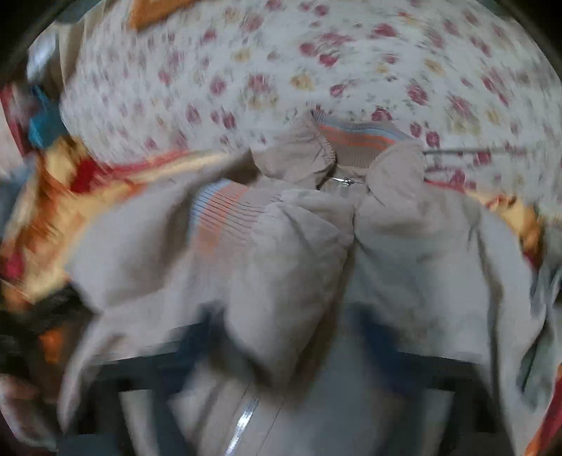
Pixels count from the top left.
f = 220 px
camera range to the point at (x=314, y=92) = 20 cm
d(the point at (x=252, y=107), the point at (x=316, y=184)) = 14 cm
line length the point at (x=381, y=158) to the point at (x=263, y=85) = 17 cm
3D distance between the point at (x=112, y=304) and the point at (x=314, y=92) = 29 cm
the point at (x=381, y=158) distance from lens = 18 cm
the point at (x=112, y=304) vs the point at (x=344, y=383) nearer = the point at (x=344, y=383)
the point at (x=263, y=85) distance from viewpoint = 21 cm
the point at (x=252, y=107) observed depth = 23 cm
